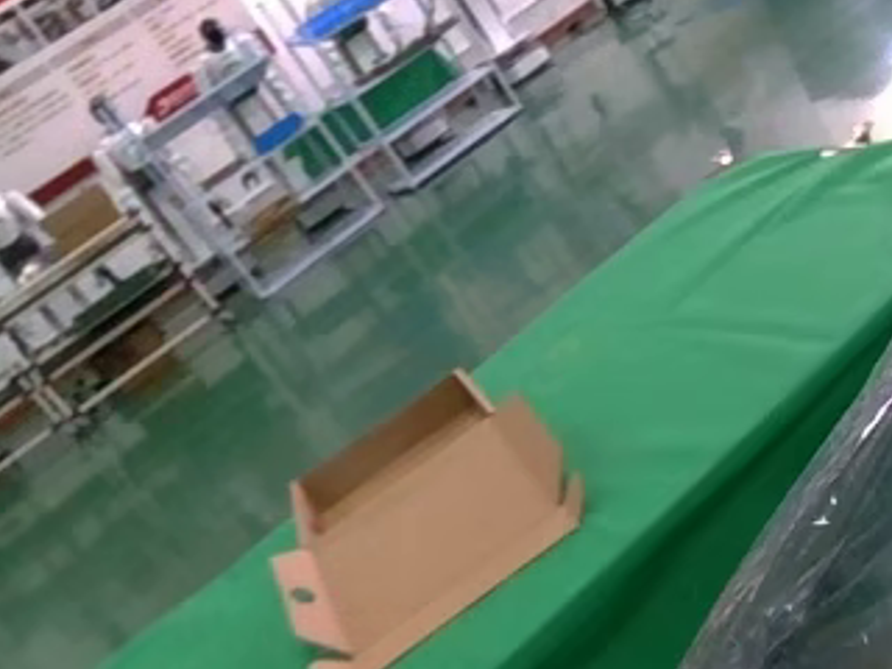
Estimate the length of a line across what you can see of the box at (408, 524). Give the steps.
Real span ~ 29.5 cm
Endpoints: (289, 612), (543, 426)
Span in the image = sqrt((543 - 289)**2 + (612 - 426)**2) = 315 px
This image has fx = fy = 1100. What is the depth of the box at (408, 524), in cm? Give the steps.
Depth = focal length * real span / span in the image = 1100 * 29.5 / 315 = 103.0 cm
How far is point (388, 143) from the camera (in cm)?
685.4
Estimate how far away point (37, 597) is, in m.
4.36
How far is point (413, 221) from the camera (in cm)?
637.3
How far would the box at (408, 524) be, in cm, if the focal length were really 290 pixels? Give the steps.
Depth = focal length * real span / span in the image = 290 * 29.5 / 315 = 27.2 cm
